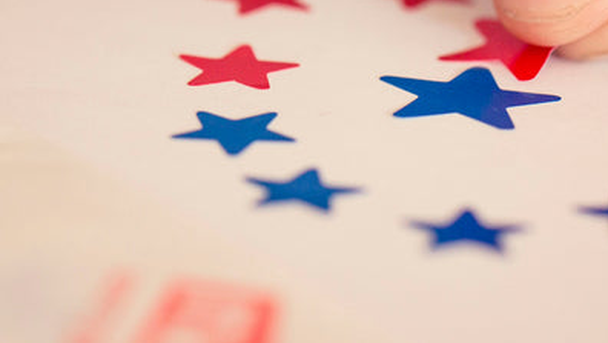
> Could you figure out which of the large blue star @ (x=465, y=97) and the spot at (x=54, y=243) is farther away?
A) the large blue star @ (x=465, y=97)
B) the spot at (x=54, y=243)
A
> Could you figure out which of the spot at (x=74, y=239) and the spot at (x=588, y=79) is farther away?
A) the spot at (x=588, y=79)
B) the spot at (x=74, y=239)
A
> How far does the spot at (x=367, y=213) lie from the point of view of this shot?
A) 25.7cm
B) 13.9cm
B
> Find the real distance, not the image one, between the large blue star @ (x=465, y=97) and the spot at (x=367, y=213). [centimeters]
2.3cm
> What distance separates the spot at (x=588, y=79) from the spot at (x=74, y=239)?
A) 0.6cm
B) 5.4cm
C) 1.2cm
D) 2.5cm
B
